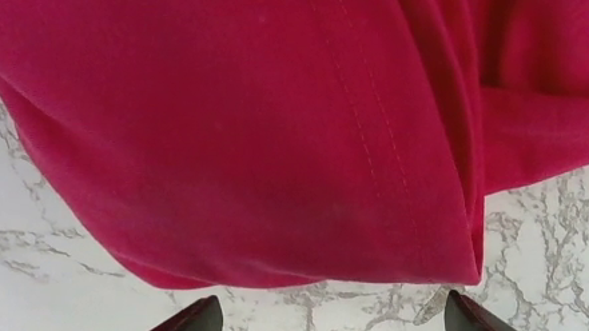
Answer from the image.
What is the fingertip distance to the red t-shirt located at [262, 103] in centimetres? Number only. 6.1
